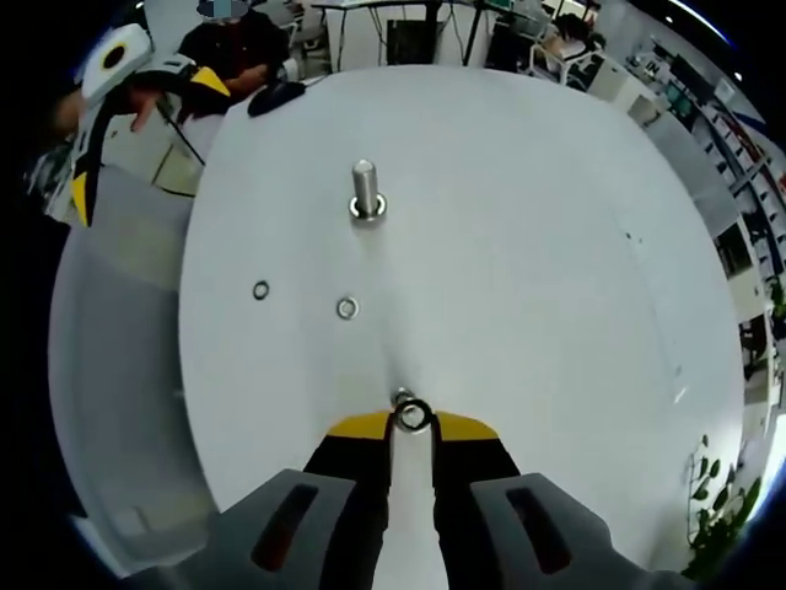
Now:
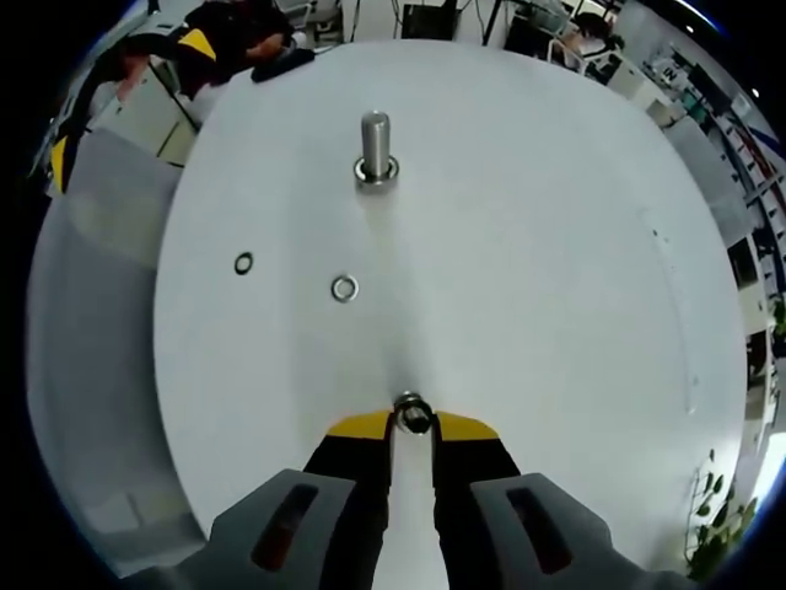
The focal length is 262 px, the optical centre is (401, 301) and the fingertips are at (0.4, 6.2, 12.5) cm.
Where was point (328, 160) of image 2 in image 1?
[325, 196]
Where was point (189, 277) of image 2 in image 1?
[211, 302]
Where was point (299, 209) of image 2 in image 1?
[303, 241]
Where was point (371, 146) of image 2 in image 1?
[362, 190]
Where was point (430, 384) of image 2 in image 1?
[426, 386]
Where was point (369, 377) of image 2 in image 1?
[369, 383]
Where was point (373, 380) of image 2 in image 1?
[374, 385]
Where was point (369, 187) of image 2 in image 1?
[362, 222]
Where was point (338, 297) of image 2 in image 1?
[342, 315]
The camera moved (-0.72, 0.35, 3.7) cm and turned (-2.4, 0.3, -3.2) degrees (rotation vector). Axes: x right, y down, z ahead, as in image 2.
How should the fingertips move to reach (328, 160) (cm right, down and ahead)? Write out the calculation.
In image 1: (325, 196)
Lens distortion: too large to triangulate
Depth by eye ≈ 20.5 cm
Right of the camera ≈ -6.6 cm
Down from the camera ≈ -12.7 cm
From the fingertips = (right, down, depth) - fingertips = (-6.6, -12.7, 20.5) - (0.4, 6.2, 12.5) = (-7.0, -18.9, 8.0) cm
Between the fingers? no
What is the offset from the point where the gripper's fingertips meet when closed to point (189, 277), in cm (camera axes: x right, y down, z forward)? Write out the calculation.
In image 1: (211, 302)
Lens distortion: too large to triangulate
Depth by eye ≈ 17.0 cm
Right of the camera ≈ -18.3 cm
Down from the camera ≈ -2.1 cm
From the fingertips = (right, down, depth) - fingertips = (-18.3, -2.1, 17.0) - (0.4, 6.2, 12.5) = (-18.7, -8.3, 4.5) cm
Between the fingers? no
